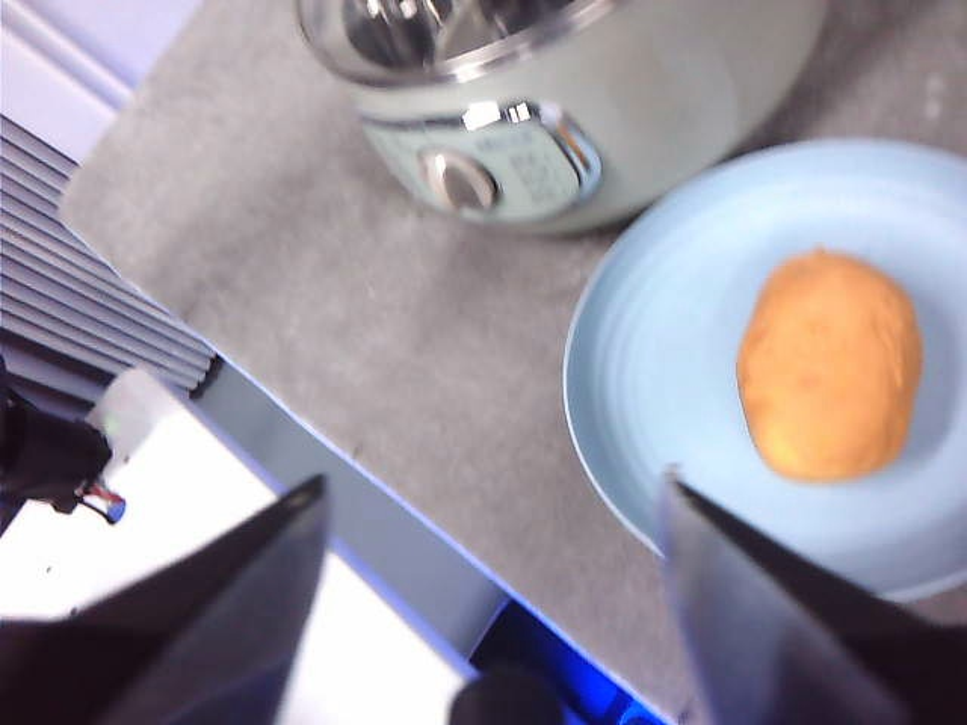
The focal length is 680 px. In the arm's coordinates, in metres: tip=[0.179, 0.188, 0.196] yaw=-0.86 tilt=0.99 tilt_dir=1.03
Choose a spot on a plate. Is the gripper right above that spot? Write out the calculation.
Plate: at (662, 313)
Going straight down, the gripper lands at: (683, 636)
Gap right in the image ≈ 0.013 m (measured in the arm's xy plane; from this camera angle, the point appears left of the landing spot)
Gap up in the image ≈ 0.143 m
Image right, in the arm's axes = (cos(yaw), sin(yaw)) = (cos(-0.86), sin(-0.86)) = (0.652, -0.758)
Image up, in the arm's axes = (-sin(yaw), cos(yaw)) = (0.758, 0.652)
Move = gap right * image right + gap up * image up = 0.013 * (0.652, -0.758) + 0.143 * (0.758, 0.652) = (0.117, 0.083) m
Goal = tip + move = (0.179, 0.188) + (0.117, 0.083) = (0.296, 0.271) m
Distance to move = sqrt(0.117^2 + 0.083^2) = 0.143 m
Lined up (within 0.02 m)? 0.143 >= 0.02, so no
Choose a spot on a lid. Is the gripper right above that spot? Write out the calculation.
Lid: at (370, 41)
Going straight down, the gripper lands at: (683, 636)
Gap right in the image ≈ -0.094 m
Gap up in the image ≈ 0.272 m
Image right, in the arm's axes = (cos(yaw), sin(yaw)) = (cos(-0.86), sin(-0.86)) = (0.652, -0.758)
Image up, in the arm's axes = (-sin(yaw), cos(yaw)) = (0.758, 0.652)
Move = gap right * image right + gap up * image up = -0.094 * (0.652, -0.758) + 0.272 * (0.758, 0.652) = (0.145, 0.249) m
Goal = tip + move = (0.179, 0.188) + (0.145, 0.249) = (0.324, 0.437) m
Distance to move = sqrt(0.145^2 + 0.249^2) = 0.288 m
Lined up (within 0.02 m)? 0.288 >= 0.02, so no
